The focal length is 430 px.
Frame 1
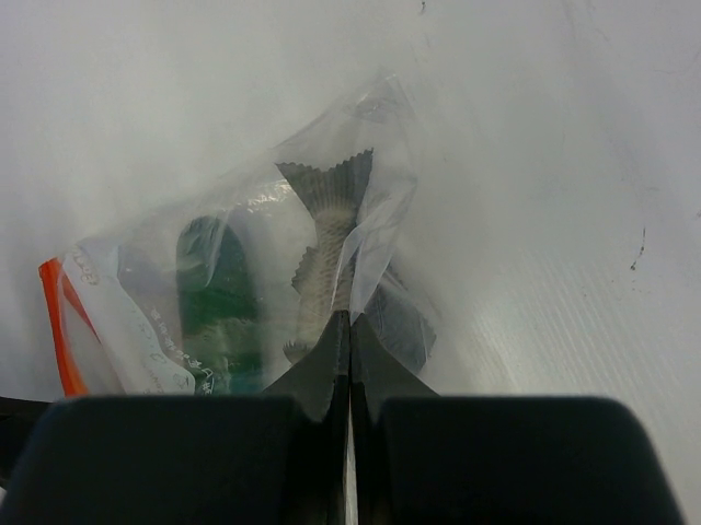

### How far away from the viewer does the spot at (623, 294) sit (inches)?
The distance from the camera to the spot at (623, 294) is 8.9 inches.

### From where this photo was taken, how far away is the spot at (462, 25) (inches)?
The z-distance from the camera to the spot at (462, 25) is 9.7 inches.

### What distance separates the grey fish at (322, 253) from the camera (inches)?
The grey fish at (322, 253) appears at a camera distance of 9.3 inches.

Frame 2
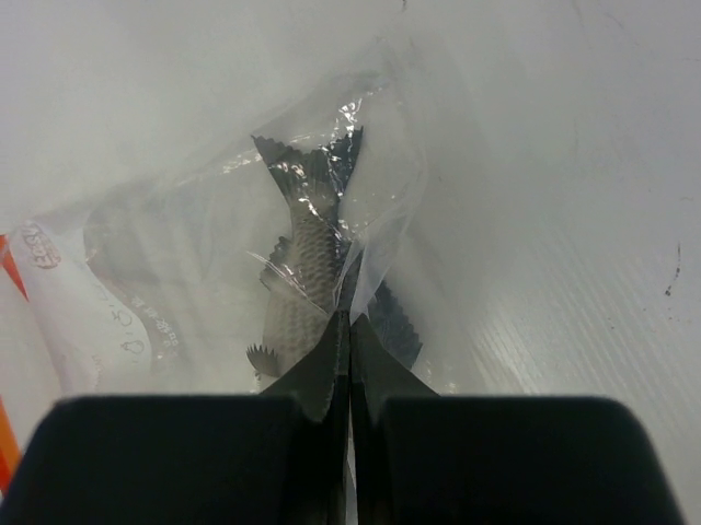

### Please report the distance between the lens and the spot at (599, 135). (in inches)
The spot at (599, 135) has a depth from the camera of 7.8 inches.

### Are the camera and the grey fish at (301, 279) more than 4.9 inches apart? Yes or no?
Yes.

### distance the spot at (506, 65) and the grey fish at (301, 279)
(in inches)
The distance separating the spot at (506, 65) and the grey fish at (301, 279) is roughly 5.8 inches.

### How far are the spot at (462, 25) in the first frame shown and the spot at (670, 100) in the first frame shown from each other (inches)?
From the spot at (462, 25) in the first frame shown to the spot at (670, 100) in the first frame shown it is 4.7 inches.

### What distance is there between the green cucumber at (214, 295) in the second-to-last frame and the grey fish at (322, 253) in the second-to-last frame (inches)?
The estimated distance from the grey fish at (322, 253) in the second-to-last frame to the green cucumber at (214, 295) in the second-to-last frame is 2.8 inches.

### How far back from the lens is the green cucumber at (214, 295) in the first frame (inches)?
The camera depth at the green cucumber at (214, 295) in the first frame is 9.9 inches.

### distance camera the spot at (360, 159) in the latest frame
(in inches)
The estimated depth of the spot at (360, 159) in the latest frame from the camera is 8.7 inches.

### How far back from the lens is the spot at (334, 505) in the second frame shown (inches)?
The spot at (334, 505) in the second frame shown appears at a camera distance of 2.9 inches.

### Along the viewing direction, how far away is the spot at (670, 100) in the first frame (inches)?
The distance from the camera to the spot at (670, 100) in the first frame comes out to 8.8 inches.

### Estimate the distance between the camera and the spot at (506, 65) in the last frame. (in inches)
The photo places the spot at (506, 65) in the last frame at a depth of 8.2 inches.

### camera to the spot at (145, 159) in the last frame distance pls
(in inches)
The camera depth at the spot at (145, 159) in the last frame is 9.8 inches.

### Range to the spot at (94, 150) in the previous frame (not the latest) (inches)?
The spot at (94, 150) in the previous frame (not the latest) appears at a camera distance of 11.4 inches.

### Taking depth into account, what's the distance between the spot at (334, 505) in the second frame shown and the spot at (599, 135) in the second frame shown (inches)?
The spot at (599, 135) in the second frame shown lies at a distance from the spot at (334, 505) in the second frame shown of about 7.9 inches.

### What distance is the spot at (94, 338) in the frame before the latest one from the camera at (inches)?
The depth of the spot at (94, 338) in the frame before the latest one is 10.8 inches.

